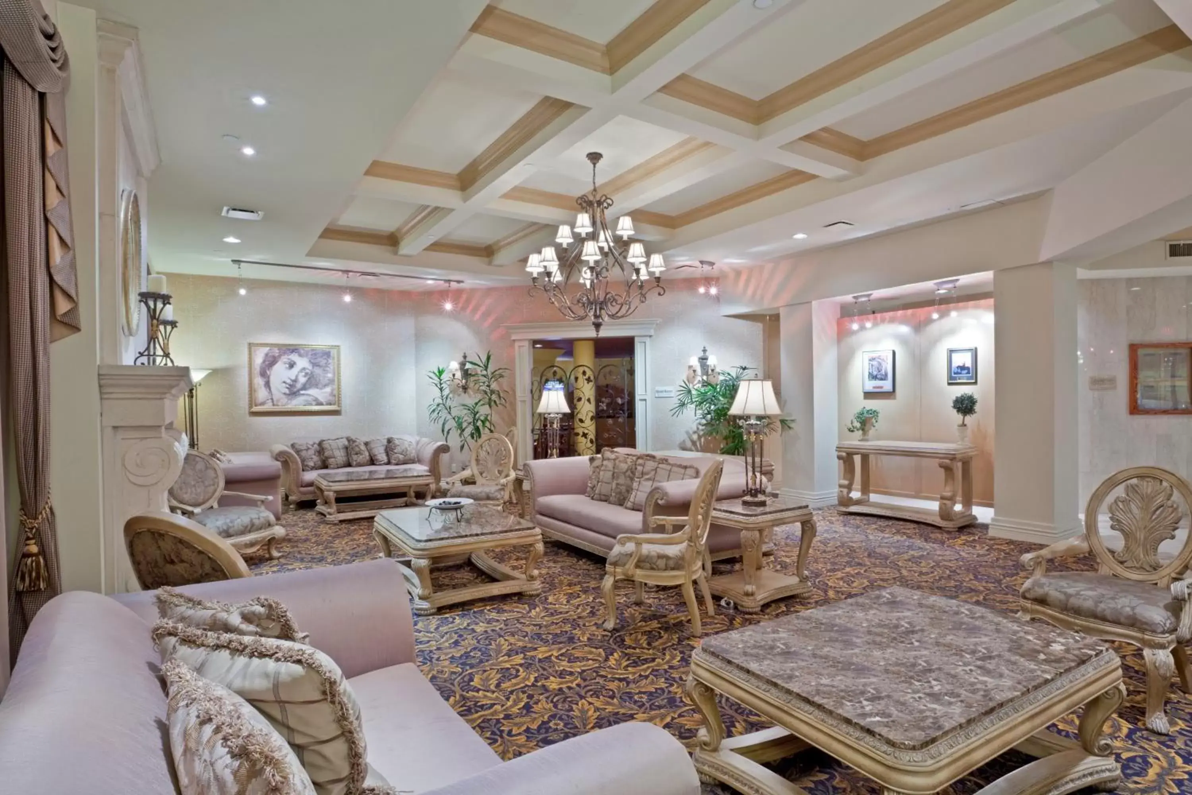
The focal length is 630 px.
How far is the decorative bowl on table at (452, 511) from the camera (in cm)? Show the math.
Opposite edges: (426, 502), (473, 502)
Actual span ~ 35.5 cm
Span in pixels = 473 - 426 = 47 px
Depth = focal length * actual span / span in pixels = 630 * 35.5 / 47 = 475.9 cm
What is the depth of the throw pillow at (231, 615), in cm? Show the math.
Opposite edges: (156, 605), (295, 622)
Actual span ~ 32.9 cm
Span in pixels = sqrt((295 - 156)**2 + (622 - 605)**2) = 140 px
Depth = focal length * actual span / span in pixels = 630 * 32.9 / 140 = 148.1 cm
